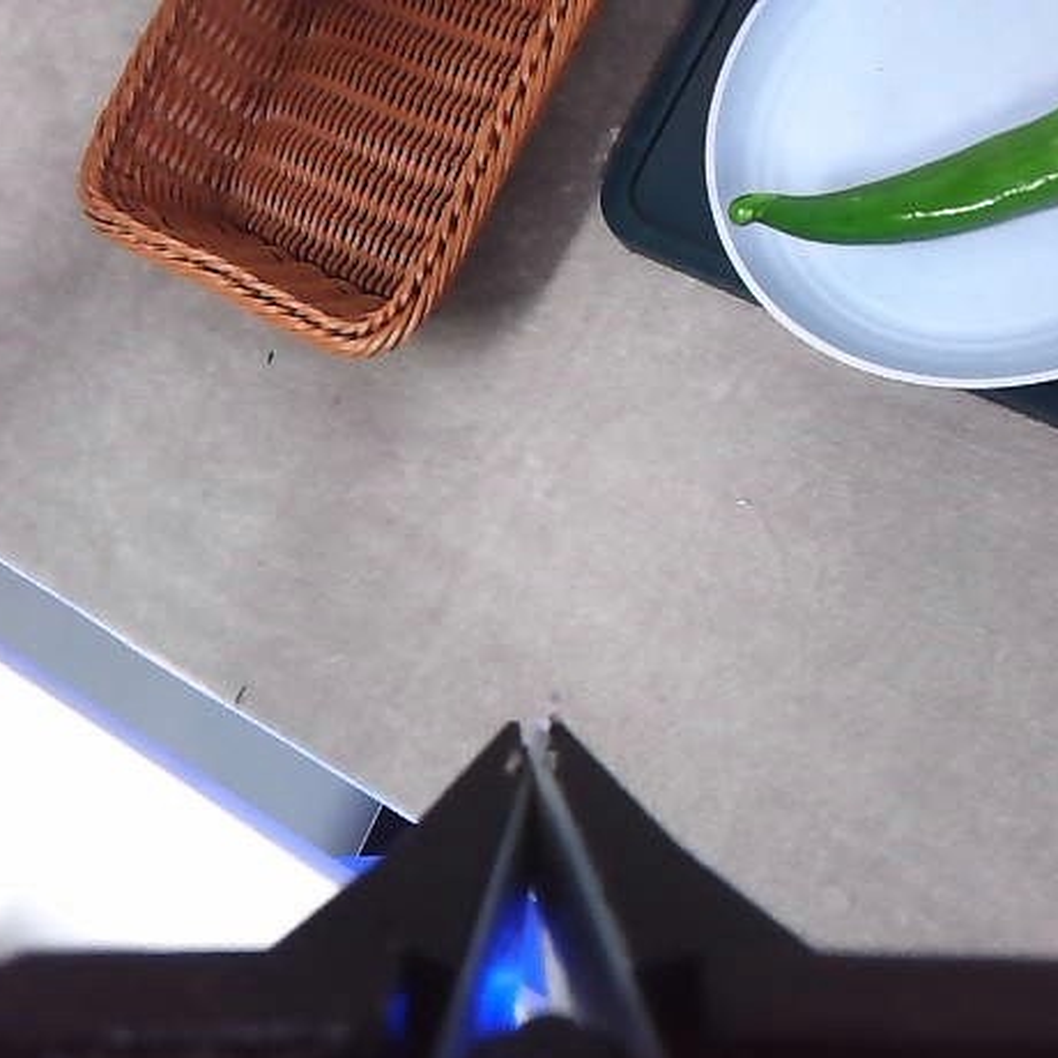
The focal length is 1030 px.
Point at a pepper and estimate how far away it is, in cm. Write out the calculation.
Location: (987, 169)
Endpoints: (986, 140), (1011, 219)
Size in pixels = √((1011 − 986)² + (219 − 140)²) = 83 px
True size ≈ 2.9 cm
Depth = focal length × true size ÷ size in pixels = 1030 × 2.9 ÷ 83 = 36.0 cm
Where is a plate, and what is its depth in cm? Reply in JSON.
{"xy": [861, 302], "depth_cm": 39.4}
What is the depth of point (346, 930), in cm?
8.1
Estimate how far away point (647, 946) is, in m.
0.079
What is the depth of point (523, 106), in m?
0.393
